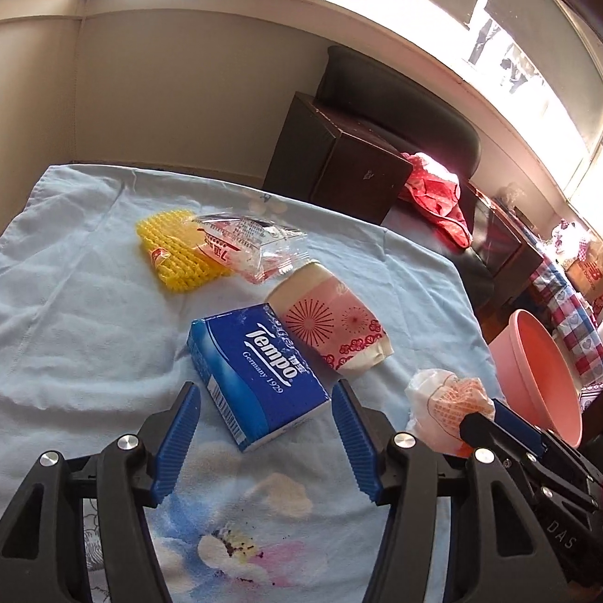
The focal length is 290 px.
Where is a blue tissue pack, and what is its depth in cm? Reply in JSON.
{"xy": [264, 388], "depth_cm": 14.1}
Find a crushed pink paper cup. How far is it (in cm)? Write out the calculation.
Pixel: (312, 302)
Opposite edges: (308, 344), (357, 297)
Span in pixels = √((357 - 308)² + (344 - 297)²) = 68 px
Actual span ≈ 4.5 cm
Distance = focal length · actual span / span in pixels = 290 · 4.5 / 68 = 19.2 cm
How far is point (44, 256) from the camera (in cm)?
17.6
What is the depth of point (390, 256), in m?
0.31
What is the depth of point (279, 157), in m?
0.98
